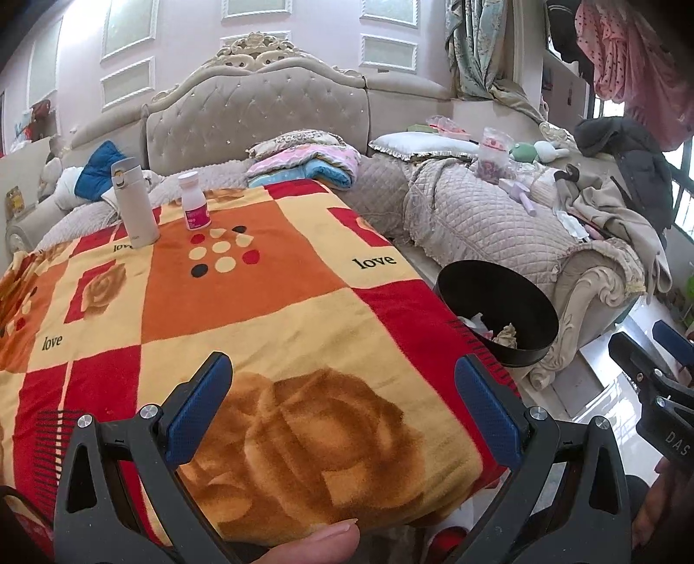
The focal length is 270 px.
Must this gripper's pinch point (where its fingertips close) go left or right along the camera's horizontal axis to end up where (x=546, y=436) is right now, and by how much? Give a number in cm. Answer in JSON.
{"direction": "right", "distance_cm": 6.0}

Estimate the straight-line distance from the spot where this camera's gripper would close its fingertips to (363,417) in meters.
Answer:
0.090

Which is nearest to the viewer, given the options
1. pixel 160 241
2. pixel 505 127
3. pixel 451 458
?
pixel 451 458

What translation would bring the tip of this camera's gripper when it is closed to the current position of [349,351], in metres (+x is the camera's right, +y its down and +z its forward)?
(0.006, 0.027, 0.105)

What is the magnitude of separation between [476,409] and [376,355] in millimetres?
149

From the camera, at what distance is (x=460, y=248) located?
0.982m

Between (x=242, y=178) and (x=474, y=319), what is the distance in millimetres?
1053

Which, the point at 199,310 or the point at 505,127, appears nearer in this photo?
the point at 199,310

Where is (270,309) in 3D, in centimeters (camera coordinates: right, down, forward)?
(-7.8, 2.8, 28.2)

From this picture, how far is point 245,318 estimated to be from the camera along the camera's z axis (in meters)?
0.272

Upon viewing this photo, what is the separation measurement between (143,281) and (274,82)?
1.516 meters

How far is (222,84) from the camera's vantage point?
1.157m

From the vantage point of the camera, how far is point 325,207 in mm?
506

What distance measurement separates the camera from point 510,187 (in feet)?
3.051

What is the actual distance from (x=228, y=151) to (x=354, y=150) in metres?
0.780

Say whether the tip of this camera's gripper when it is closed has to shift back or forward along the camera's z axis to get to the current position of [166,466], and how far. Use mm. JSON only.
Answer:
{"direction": "back", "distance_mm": 87}

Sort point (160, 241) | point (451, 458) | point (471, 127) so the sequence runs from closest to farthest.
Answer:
point (451, 458) < point (160, 241) < point (471, 127)

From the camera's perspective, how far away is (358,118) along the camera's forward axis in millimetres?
1532

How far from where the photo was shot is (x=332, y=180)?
3.468 feet

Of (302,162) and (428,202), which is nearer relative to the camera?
(302,162)

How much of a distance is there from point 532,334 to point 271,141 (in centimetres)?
127.1

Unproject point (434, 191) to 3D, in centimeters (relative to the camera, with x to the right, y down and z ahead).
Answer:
(41.8, -41.7, 111.5)

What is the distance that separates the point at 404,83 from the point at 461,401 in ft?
6.821

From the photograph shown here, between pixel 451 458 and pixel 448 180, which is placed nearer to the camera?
pixel 451 458

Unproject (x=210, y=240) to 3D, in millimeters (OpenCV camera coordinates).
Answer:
(-222, -72, 405)

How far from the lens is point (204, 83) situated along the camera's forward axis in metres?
1.131

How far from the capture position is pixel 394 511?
133 millimetres
